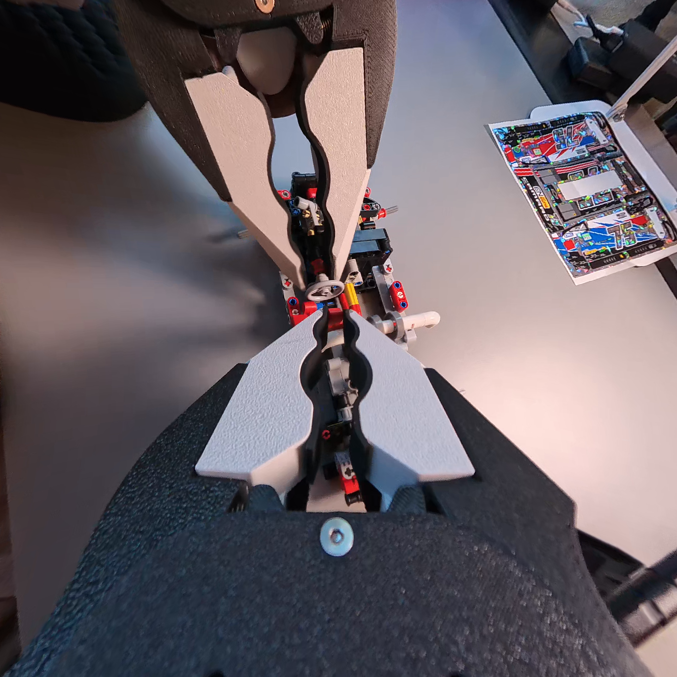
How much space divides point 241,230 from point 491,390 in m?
0.236

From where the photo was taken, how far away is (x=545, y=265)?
0.282 metres

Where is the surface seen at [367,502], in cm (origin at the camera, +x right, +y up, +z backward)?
(1.8, -10.5, -18.2)

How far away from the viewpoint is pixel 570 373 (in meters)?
0.252

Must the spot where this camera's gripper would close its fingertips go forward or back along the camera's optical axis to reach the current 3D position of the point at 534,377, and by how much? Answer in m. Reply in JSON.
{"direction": "forward", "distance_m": 0.089}

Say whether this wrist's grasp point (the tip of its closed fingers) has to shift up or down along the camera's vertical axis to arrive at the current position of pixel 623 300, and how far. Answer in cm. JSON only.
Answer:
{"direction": "up", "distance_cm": 2.5}

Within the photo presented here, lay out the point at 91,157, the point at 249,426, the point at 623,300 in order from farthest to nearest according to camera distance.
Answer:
the point at 623,300
the point at 91,157
the point at 249,426

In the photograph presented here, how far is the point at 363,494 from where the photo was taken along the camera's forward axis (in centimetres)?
17.9

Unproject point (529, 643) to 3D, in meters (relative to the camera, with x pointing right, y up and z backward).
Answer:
(0.026, -0.042, -0.039)

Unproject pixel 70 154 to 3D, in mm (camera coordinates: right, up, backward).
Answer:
(-197, 135, -209)

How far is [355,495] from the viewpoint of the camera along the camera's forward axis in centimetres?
16.8

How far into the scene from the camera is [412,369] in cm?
9.4

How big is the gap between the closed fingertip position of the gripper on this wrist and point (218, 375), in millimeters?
96

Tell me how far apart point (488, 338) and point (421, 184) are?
0.527 feet

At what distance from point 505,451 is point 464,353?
178 mm

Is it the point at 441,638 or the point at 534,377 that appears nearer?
the point at 441,638

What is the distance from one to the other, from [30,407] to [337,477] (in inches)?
7.27

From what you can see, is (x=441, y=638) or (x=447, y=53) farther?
(x=447, y=53)

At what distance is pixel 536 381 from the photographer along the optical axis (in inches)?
9.52

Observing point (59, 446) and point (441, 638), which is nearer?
point (441, 638)

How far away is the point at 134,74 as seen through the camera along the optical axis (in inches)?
8.78

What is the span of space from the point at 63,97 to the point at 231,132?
208 mm

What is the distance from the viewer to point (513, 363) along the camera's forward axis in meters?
0.242

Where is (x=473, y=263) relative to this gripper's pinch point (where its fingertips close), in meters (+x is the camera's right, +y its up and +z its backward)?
(0.125, 0.055, -0.110)

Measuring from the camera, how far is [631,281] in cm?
30.3

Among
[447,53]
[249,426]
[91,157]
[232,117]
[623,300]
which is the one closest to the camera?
[249,426]

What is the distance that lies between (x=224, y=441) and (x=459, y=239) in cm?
27.2
